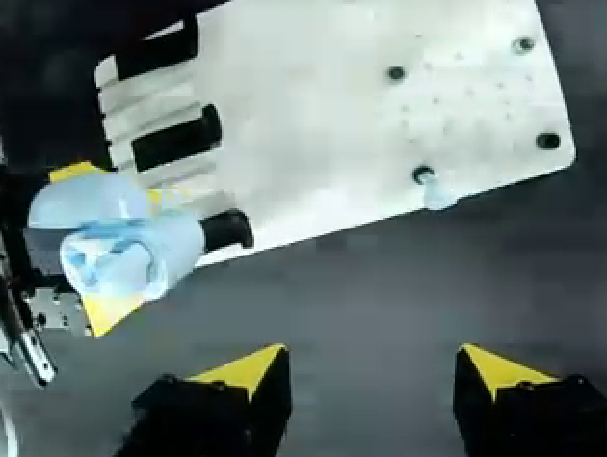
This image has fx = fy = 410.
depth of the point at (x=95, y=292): 131 millimetres
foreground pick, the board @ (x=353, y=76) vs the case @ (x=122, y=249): The case
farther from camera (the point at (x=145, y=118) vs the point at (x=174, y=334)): The point at (x=174, y=334)
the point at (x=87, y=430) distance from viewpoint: 346 millimetres
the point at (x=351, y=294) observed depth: 260 millimetres
